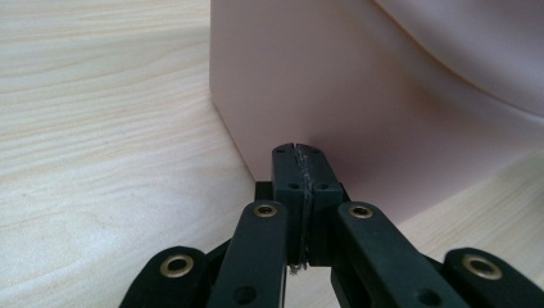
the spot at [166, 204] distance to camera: 15.6 centimeters
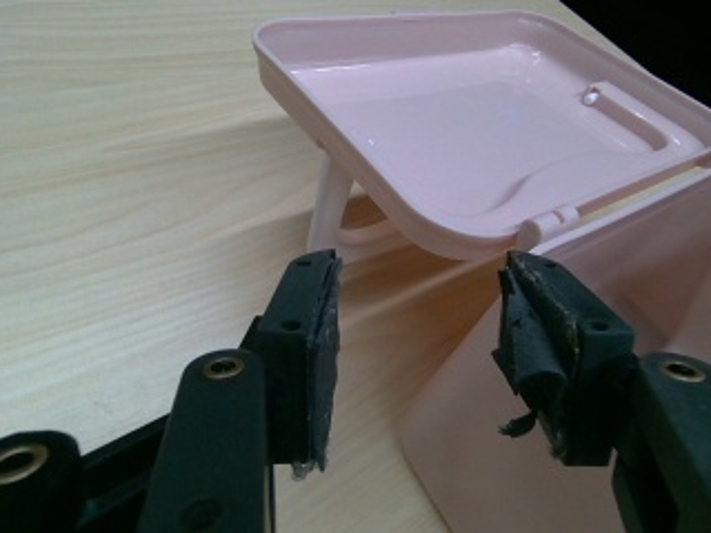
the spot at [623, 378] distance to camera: 7.2 centimeters
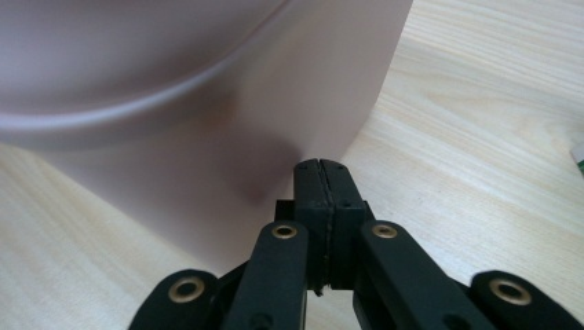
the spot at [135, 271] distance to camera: 14.7 centimeters
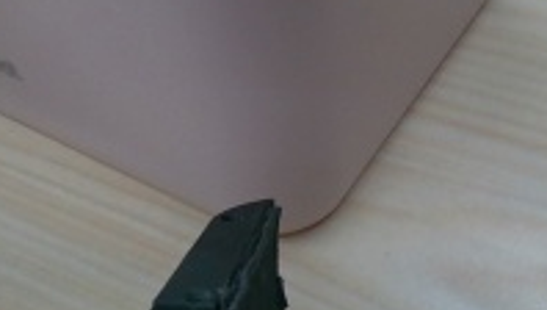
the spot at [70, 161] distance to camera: 18.8 centimeters
